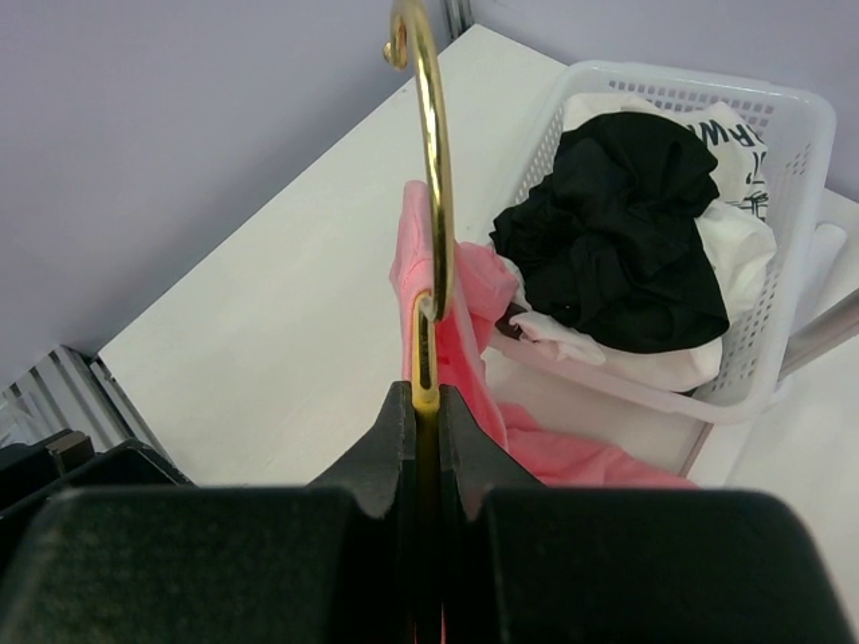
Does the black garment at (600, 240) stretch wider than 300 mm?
nope

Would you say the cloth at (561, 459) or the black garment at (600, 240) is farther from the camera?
the cloth

